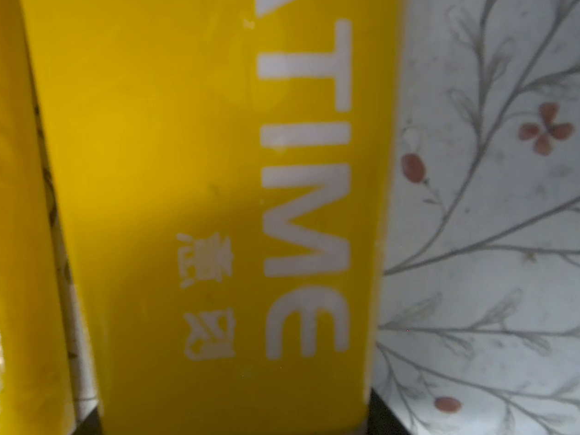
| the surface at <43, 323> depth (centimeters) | 7.8 |
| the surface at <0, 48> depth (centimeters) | 6.0 |
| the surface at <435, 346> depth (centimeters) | 10.3 |
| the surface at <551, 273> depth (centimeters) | 9.9 |
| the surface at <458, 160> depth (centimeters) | 9.0 |
